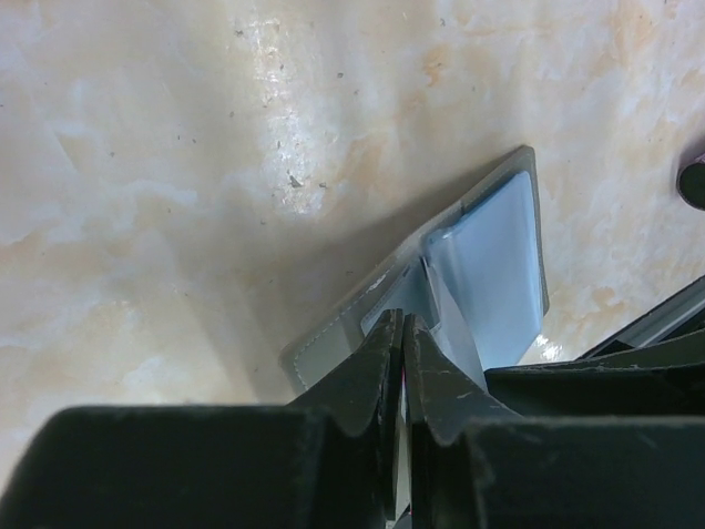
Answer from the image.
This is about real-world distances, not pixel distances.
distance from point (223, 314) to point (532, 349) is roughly 19.8 centimeters
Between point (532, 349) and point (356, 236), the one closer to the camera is point (356, 236).
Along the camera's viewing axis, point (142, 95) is 14.2 centimeters out.
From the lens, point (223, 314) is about 17.9 centimeters away.
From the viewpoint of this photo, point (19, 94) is 12.9 centimeters away.
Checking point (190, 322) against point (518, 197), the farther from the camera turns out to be point (518, 197).
